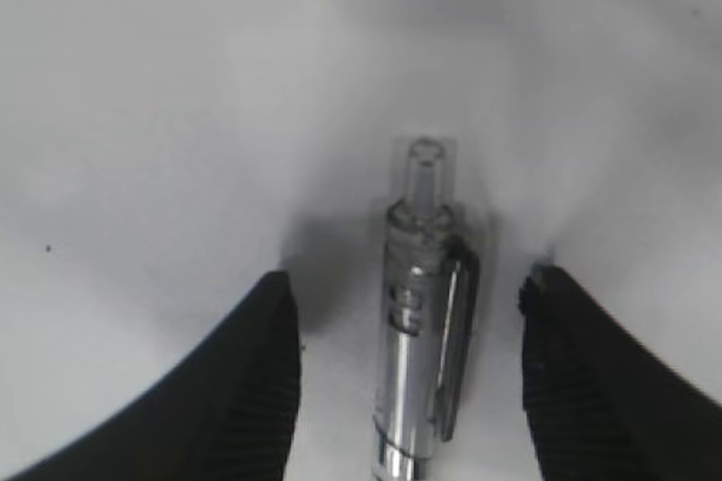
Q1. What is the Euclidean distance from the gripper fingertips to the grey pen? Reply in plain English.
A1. It measures 0.3 in.

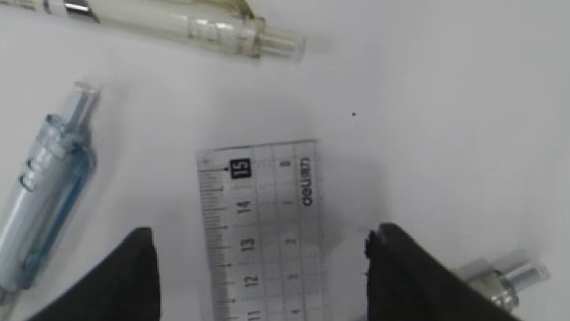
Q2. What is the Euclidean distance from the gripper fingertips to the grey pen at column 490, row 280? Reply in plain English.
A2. It measures 2.7 in.

